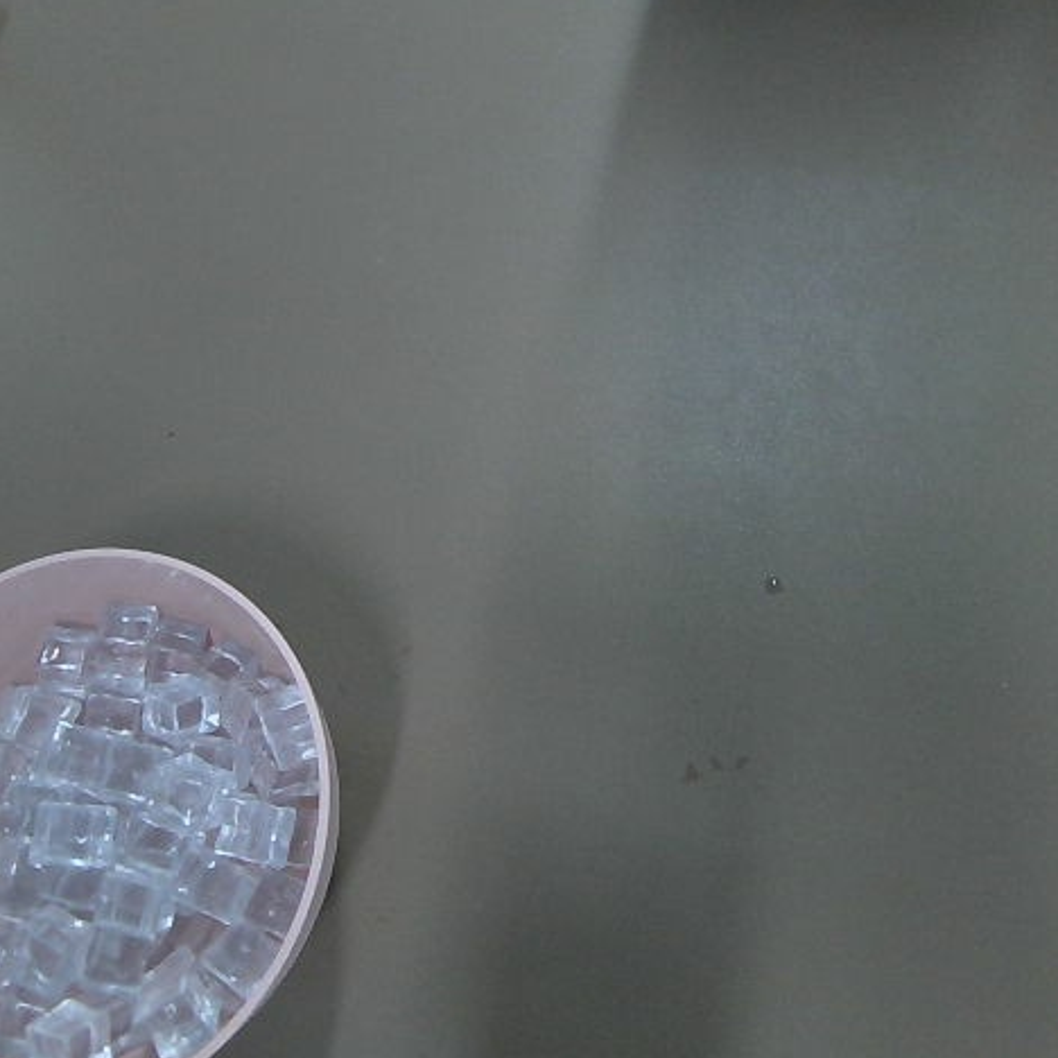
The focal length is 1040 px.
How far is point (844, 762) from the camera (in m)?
0.42
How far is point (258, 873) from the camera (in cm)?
39.2
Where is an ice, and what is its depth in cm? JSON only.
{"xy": [68, 1043], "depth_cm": 37.5}
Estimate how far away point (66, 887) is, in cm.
39.5
